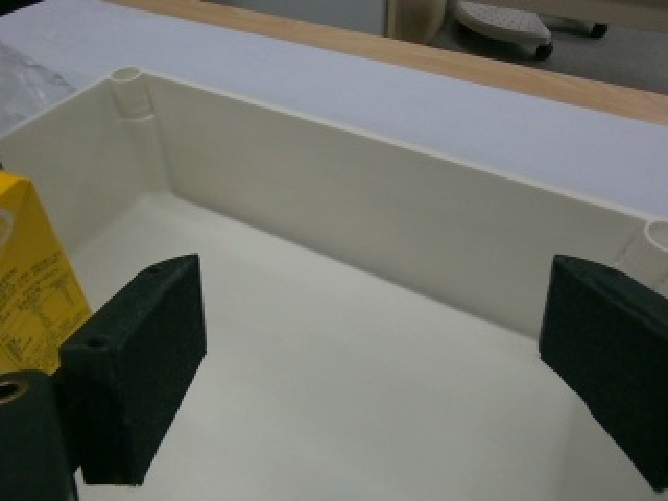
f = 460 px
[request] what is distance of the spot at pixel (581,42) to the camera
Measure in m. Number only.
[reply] 1.803
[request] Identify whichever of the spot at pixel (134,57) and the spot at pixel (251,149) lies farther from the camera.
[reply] spot at pixel (134,57)
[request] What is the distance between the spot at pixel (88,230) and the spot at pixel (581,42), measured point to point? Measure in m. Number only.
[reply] 2.077
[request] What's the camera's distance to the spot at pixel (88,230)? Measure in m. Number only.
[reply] 0.271
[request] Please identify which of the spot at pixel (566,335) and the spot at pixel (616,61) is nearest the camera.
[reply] spot at pixel (566,335)
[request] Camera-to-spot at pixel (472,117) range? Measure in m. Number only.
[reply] 0.363
